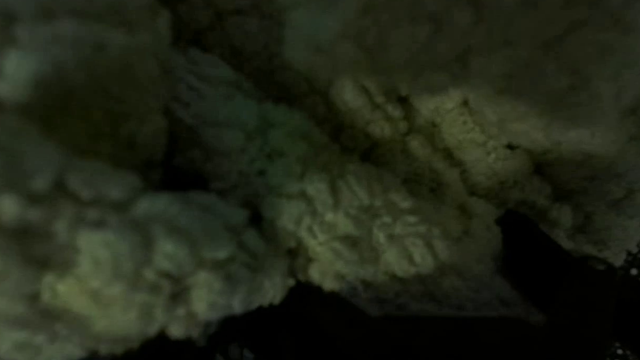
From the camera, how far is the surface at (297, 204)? 9.5 cm
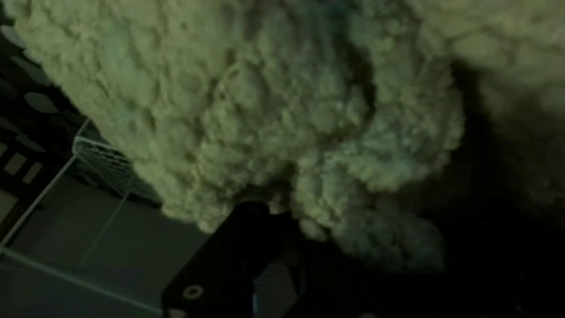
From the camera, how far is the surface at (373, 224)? 9.3 cm
